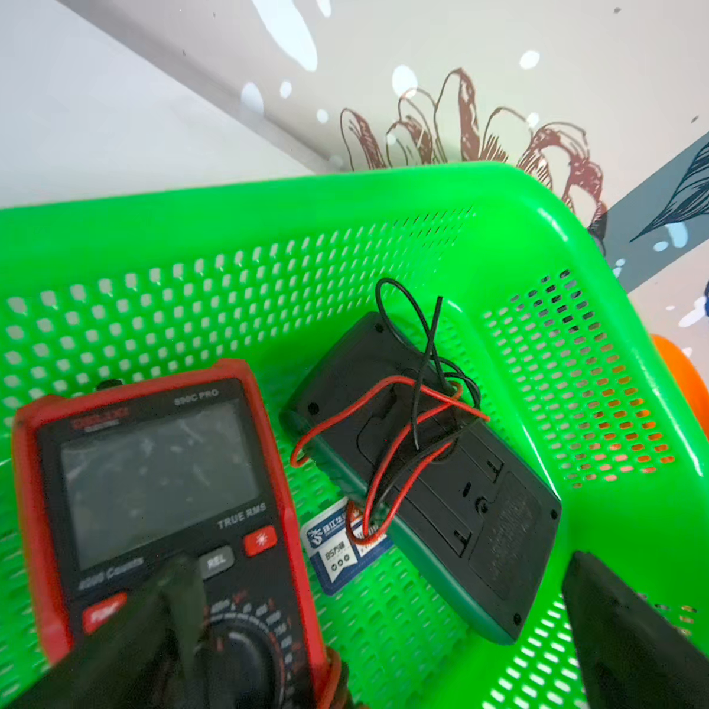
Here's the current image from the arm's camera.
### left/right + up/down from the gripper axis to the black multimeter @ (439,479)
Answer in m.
right 0.029 metres, then down 0.065 metres

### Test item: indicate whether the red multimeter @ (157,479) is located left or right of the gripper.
left

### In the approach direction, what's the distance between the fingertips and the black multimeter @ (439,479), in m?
~0.095 metres

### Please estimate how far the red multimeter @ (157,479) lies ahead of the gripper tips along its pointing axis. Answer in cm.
~4.1 centimetres

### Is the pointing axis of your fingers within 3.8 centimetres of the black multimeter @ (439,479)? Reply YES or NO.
NO

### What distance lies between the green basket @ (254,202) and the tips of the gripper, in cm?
~11.9 centimetres

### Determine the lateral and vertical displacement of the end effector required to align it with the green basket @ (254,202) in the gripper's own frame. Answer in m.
left 0.047 metres, then up 0.066 metres

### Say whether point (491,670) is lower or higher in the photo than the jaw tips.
lower

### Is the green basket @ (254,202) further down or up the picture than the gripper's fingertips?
up

